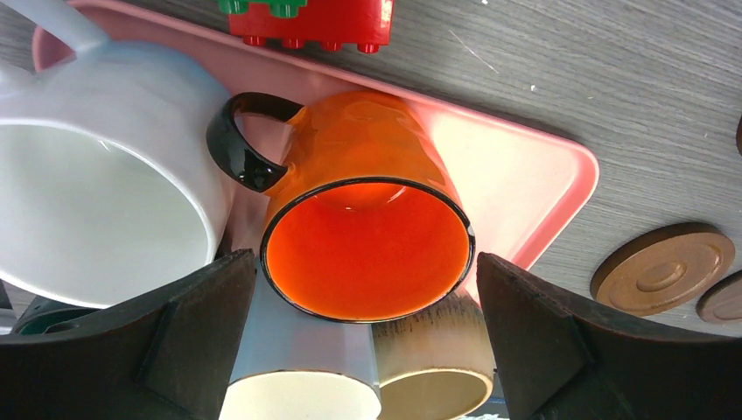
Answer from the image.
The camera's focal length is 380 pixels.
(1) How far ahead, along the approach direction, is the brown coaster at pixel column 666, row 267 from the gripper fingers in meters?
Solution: About 0.084 m
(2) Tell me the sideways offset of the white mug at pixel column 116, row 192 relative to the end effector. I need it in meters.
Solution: 0.127 m to the left
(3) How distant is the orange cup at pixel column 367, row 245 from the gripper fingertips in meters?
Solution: About 0.064 m
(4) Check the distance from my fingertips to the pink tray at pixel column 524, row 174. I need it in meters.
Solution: About 0.144 m
